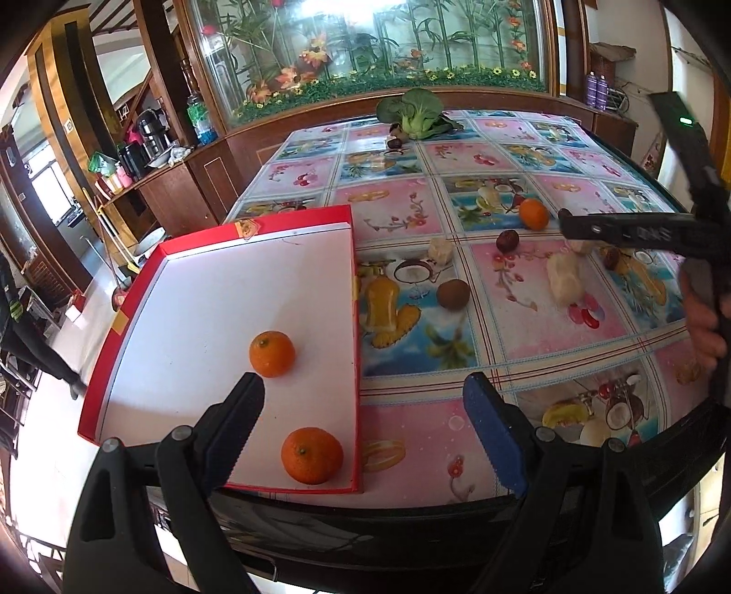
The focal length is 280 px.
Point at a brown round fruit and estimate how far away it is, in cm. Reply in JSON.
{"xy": [452, 294], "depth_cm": 19.9}
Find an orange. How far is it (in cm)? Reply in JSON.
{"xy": [310, 452], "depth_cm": 12.6}
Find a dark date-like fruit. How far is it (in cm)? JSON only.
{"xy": [508, 240], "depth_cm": 23.3}
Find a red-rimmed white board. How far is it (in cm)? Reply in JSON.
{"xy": [206, 291], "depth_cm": 26.0}
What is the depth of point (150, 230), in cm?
157.5
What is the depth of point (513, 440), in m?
0.066
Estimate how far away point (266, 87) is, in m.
1.039
